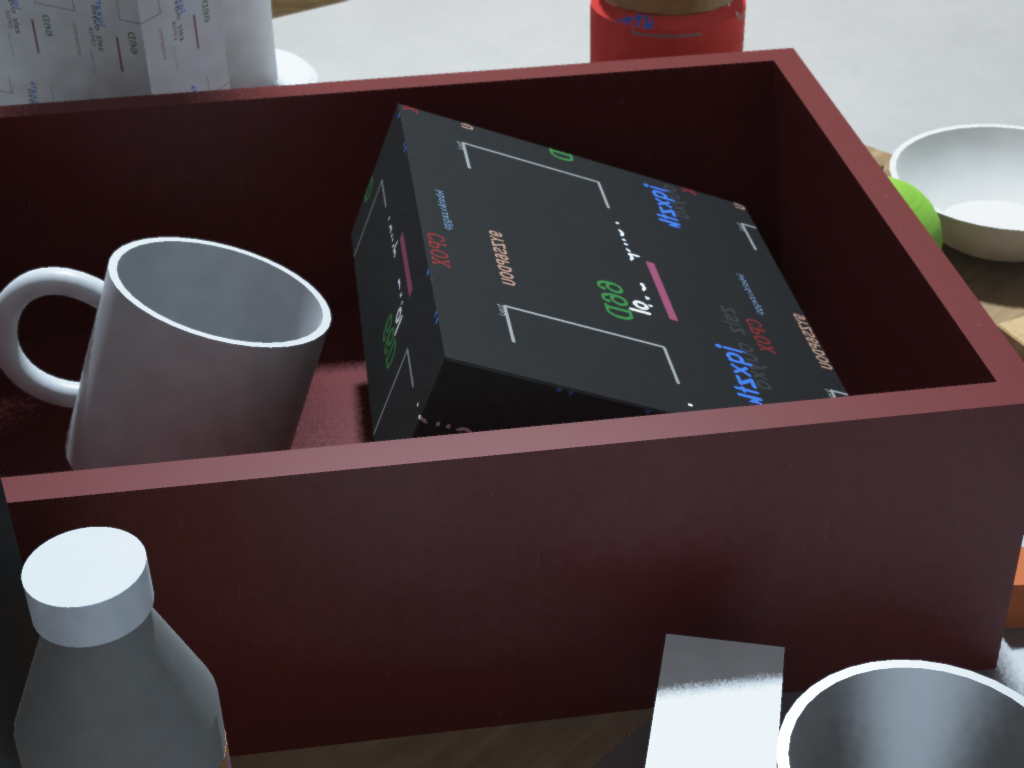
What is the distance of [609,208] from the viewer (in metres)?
0.69

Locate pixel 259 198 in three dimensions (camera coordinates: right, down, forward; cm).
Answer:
(-12.0, -8.8, 75.6)

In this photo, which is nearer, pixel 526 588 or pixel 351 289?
pixel 526 588

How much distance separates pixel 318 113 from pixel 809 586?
0.33m

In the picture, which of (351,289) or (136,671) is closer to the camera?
(136,671)

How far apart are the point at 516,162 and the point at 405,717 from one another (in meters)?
0.25

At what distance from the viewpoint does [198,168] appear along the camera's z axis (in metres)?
0.74

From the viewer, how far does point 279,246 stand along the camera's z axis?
771 millimetres

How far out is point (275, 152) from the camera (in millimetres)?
744

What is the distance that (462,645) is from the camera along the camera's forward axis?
54.3cm

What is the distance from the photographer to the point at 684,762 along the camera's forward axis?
1.594 feet

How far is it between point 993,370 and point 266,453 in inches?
9.52

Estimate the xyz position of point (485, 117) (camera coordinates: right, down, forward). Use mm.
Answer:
(-12, -125, 748)

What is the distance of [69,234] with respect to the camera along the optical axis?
2.469 feet

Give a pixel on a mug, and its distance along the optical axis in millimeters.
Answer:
[173,367], 561 millimeters

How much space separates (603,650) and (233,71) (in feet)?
1.65

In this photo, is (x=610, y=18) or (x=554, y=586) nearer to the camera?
(x=554, y=586)

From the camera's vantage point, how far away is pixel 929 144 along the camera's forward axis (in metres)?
0.87
